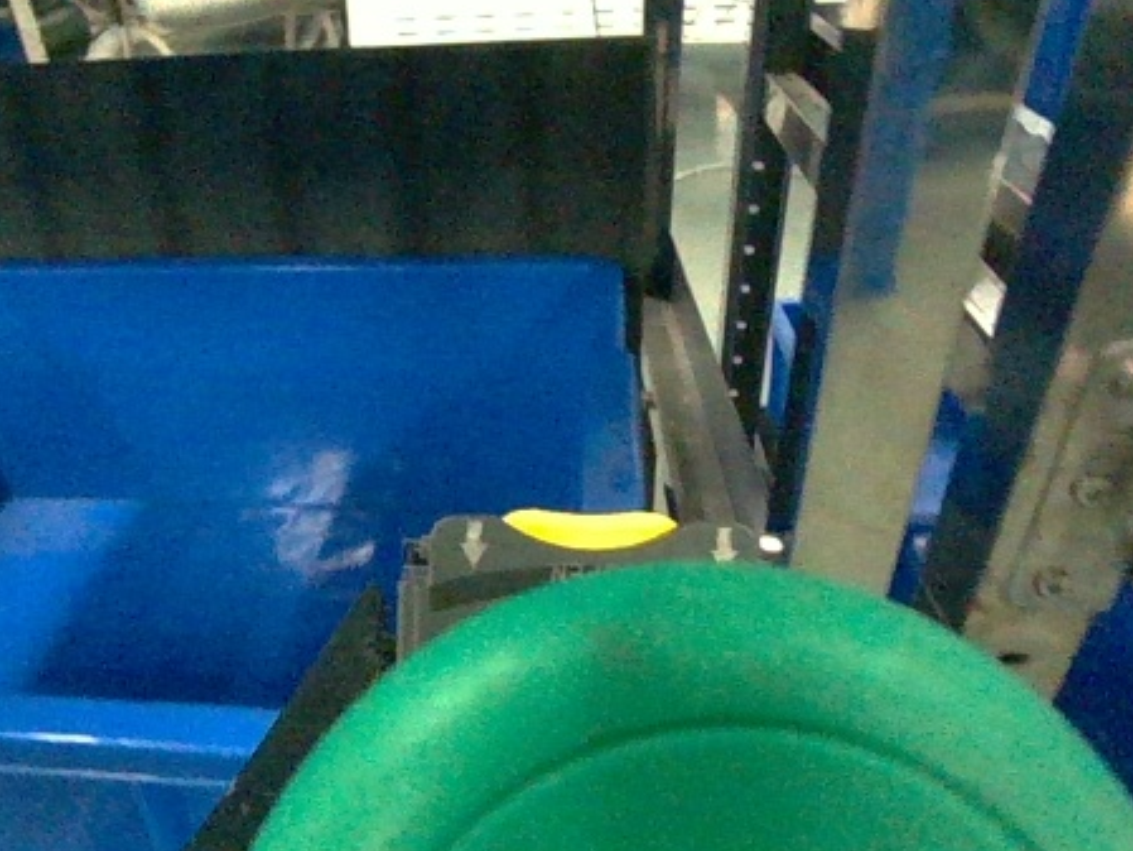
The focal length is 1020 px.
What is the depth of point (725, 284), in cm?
98.6
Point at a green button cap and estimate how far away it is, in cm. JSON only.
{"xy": [720, 799], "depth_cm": 6.4}
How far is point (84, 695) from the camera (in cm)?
52.5
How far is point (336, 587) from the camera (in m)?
0.580
